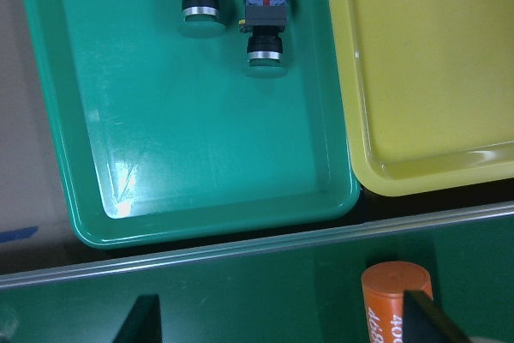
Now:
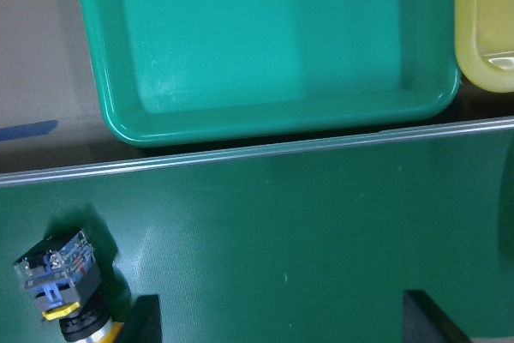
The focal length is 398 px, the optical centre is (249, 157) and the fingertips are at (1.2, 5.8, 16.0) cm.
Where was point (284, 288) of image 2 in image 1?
out of view
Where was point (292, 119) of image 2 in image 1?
[225, 222]
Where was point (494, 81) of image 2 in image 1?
[384, 186]
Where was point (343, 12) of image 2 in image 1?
[267, 131]
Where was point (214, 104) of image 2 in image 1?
[164, 209]
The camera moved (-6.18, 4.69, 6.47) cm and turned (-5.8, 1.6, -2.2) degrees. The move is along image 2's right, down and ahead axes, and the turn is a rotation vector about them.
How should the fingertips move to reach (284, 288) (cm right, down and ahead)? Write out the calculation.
In image 1: out of view, so can't triangulate
Estimated depth ≈ 26.2 cm
Right of the camera = (x - centre x) × depth / focal length = (284 - 249) × 26.2 / 398 = 2.3 cm
Down from the camera = (y - centre y) × depth / focal length = (288 - 157) × 26.2 / 398 = 8.6 cm
Offset = (right, down, depth) - fingertips = (2.3, 8.6, 26.2) - (1.2, 5.8, 16.0) = (1.1, 2.8, 10.2) cm
Between the fingers? no
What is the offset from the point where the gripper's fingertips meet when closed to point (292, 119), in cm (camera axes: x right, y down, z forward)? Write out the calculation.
In image 1: (225, 222)
Lens distortion: small
Without the rotation = (225, 222) rotated by (5.8, -1.6, 2.2) degrees = (212, 180)
Shift in x = 212 - 292 = -80 px
Pixels from centre = 212 - 249 = -37 px
Depth = (focal length × move right - pixels from centre × move ahead) / shift = (398 × (-6.18) - (-37) × 6.47) / (-80) = (-2459.64 - (-239.39)) / (-80) = -2220.25 / (-80) = 27.8 cm
Right of the camera = (x - centre x) × depth / focal length = (292 - 249) × 27.8 / 398 = 3.0 cm
Down from the camera = (y - centre y) × depth / focal length = (119 - 157) × 27.8 / 398 = -2.7 cm
Offset = (right, down, depth) - fingertips = (3.0, -2.7, 27.8) - (1.2, 5.8, 16.0) = (1.8, -8.5, 11.8) cm
Between the fingers? no
